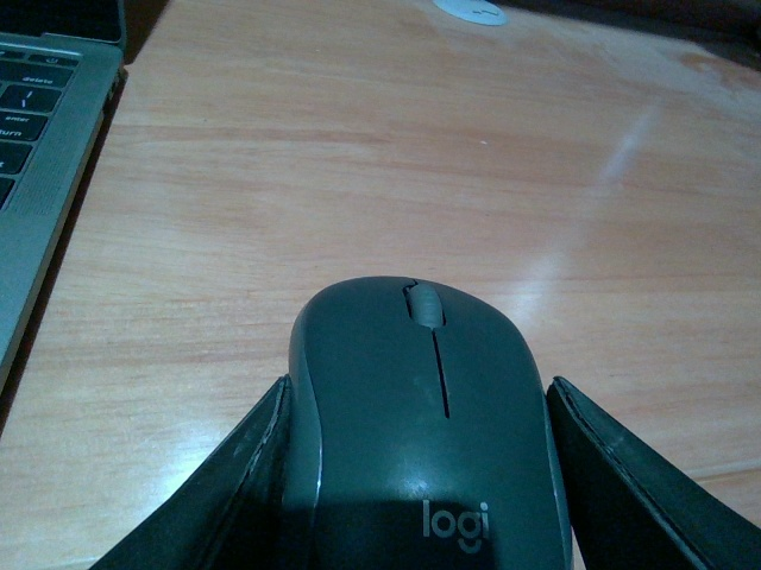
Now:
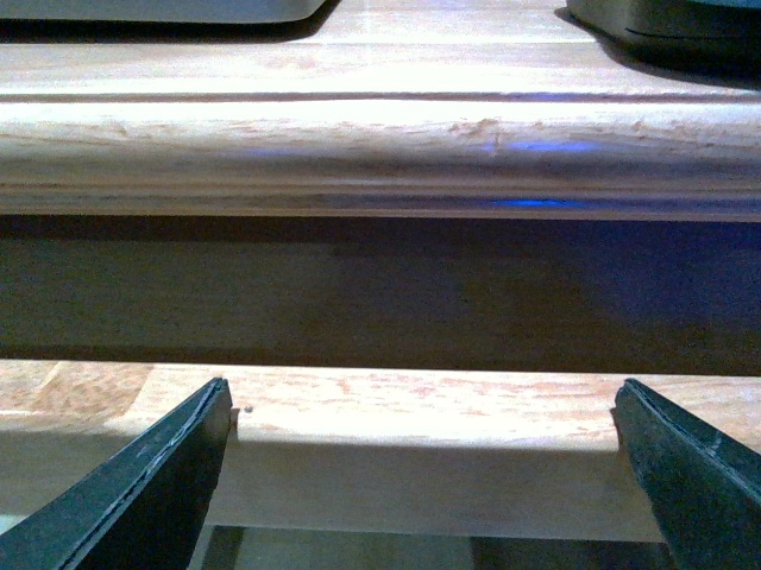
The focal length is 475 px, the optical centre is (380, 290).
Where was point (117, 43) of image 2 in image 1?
out of view
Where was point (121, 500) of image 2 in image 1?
on the gripper
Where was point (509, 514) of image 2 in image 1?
out of view
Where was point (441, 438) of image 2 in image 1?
out of view
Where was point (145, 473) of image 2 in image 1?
on the gripper
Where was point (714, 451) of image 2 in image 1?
on the gripper
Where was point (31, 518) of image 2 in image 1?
on the gripper
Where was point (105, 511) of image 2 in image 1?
on the gripper
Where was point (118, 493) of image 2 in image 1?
on the gripper
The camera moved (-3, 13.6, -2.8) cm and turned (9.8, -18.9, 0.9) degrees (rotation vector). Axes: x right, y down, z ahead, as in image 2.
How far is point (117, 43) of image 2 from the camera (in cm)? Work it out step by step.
In image 1: out of view, so can't triangulate
Depth by eye ≈ 15.2 cm
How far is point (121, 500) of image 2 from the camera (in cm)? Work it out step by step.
In image 1: it moves with the camera, so can't triangulate
Depth by eye ≈ 6.6 cm
